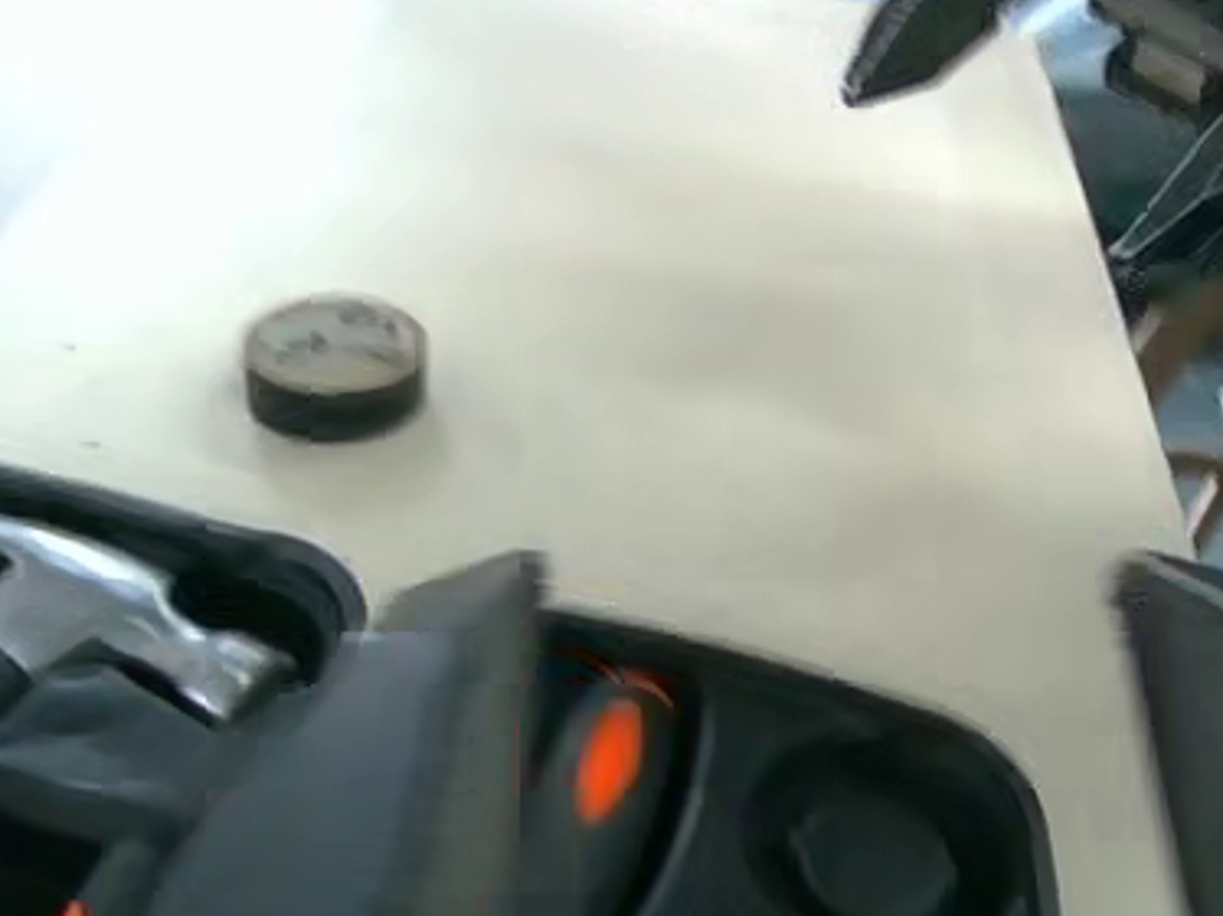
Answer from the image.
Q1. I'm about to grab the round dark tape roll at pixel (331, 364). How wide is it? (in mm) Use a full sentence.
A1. The width across the round dark tape roll at pixel (331, 364) works out to 46 mm.

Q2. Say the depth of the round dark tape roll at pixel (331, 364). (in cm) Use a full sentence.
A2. The range from the camera to the round dark tape roll at pixel (331, 364) is 34.4 cm.

